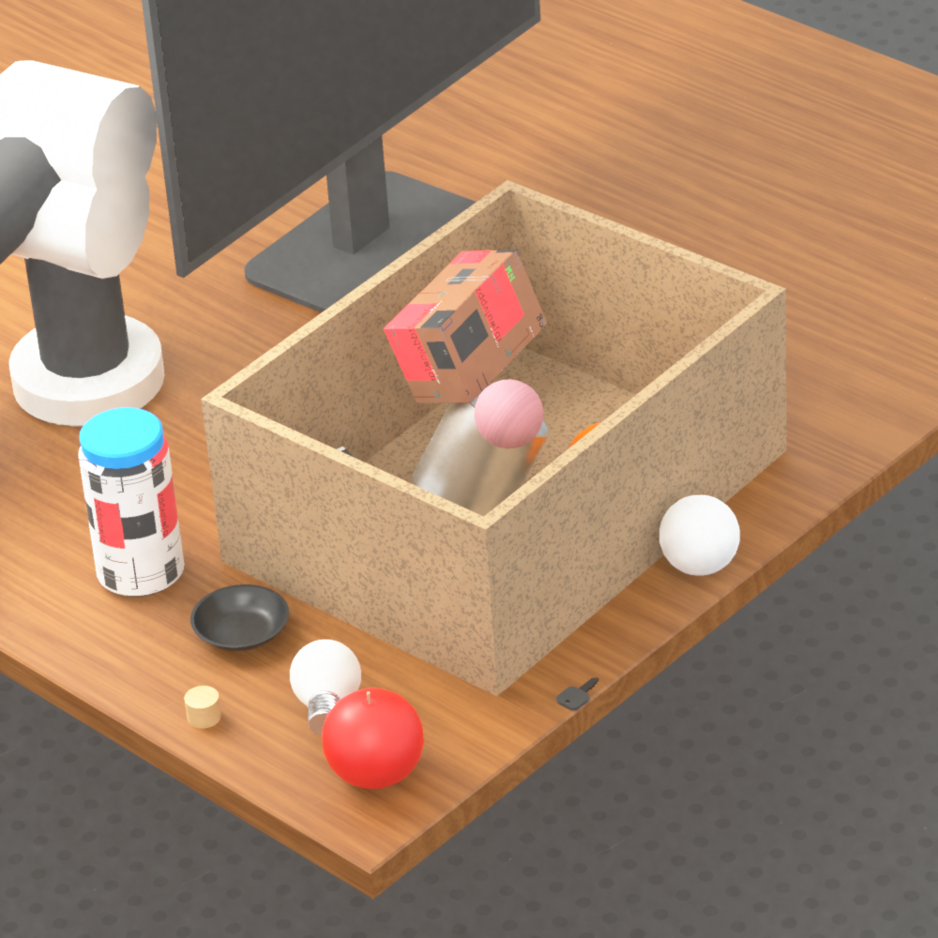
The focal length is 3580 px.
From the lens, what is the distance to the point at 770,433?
307.6 centimetres

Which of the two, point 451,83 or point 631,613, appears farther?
point 451,83

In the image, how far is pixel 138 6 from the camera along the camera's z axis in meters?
3.797

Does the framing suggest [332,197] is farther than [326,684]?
Yes

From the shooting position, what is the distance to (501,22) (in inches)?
134.87

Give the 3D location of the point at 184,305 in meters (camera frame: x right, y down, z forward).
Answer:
(-0.265, -0.153, 3.342)

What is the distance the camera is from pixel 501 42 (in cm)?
343.9

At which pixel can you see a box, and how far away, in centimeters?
(465, 326), 296.2 centimeters

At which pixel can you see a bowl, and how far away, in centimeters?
(239, 617), 296.3 centimeters

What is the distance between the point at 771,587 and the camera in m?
4.006

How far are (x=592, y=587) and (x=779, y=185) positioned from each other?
0.667 meters

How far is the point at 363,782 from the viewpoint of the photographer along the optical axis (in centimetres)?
276.3

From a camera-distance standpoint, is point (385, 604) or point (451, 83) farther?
point (451, 83)

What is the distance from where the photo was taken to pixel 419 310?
2978 mm

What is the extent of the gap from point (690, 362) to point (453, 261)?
239 mm

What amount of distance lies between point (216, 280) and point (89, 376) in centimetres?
22.3

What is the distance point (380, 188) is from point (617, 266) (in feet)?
1.142

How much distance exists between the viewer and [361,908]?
3.634 m

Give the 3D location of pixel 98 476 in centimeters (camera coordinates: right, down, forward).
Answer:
(-30.2, 0.6, 292.1)
